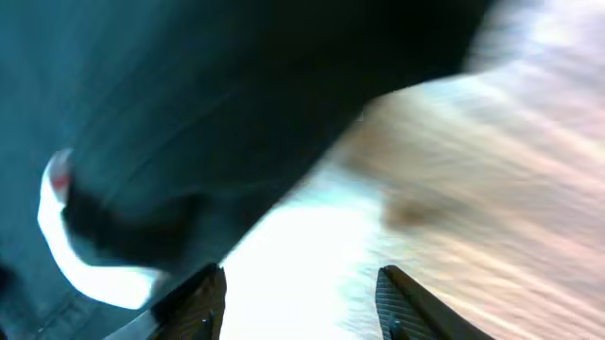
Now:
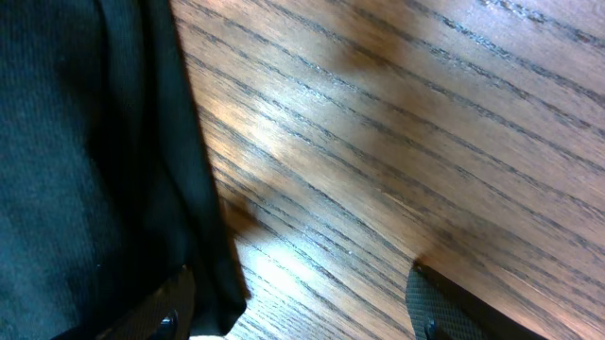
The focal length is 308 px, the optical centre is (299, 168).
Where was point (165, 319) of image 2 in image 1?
on the gripper
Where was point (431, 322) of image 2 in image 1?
on the gripper
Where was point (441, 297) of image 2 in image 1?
on the gripper
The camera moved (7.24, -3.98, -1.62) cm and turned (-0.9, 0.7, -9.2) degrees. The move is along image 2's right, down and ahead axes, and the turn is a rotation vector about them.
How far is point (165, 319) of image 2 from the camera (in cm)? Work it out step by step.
Match in image 1: it moves with the camera, so can't triangulate
Depth ≈ 7.8 cm
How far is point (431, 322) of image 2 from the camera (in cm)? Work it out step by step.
Match in image 1: it moves with the camera, so can't triangulate
Depth ≈ 7.9 cm
